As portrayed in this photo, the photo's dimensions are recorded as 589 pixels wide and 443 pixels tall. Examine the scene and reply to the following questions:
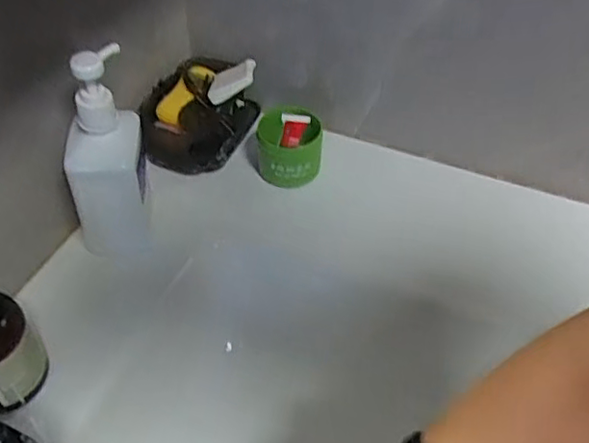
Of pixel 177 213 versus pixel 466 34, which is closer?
pixel 177 213

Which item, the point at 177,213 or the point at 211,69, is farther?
the point at 211,69

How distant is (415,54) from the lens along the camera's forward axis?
763mm

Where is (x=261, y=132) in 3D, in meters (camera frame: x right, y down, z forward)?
(-0.035, -0.093, 0.621)

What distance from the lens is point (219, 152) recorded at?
2.225 feet

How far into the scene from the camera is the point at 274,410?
1.972 feet

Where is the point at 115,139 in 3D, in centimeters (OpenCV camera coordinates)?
(-15.5, -7.2, 51.8)

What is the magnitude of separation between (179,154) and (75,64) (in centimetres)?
20.0

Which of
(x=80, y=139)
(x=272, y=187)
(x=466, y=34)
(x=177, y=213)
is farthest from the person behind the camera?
(x=466, y=34)

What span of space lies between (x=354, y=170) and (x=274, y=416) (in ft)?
0.955

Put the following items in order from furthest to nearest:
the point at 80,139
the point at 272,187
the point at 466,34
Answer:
1. the point at 466,34
2. the point at 272,187
3. the point at 80,139

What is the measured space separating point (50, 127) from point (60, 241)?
11.1 centimetres

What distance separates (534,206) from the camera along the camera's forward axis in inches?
27.12

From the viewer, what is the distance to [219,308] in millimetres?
605

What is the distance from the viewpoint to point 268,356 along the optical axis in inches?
23.70

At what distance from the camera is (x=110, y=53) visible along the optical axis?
48.5 centimetres

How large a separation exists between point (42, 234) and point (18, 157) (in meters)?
0.079

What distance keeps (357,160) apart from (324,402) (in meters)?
0.277

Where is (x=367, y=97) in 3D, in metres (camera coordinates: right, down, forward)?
(0.105, -0.179, 0.865)

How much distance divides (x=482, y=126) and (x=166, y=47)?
0.459m

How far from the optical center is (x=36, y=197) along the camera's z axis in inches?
22.35

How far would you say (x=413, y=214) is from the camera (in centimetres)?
72.5

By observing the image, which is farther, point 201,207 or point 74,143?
point 201,207
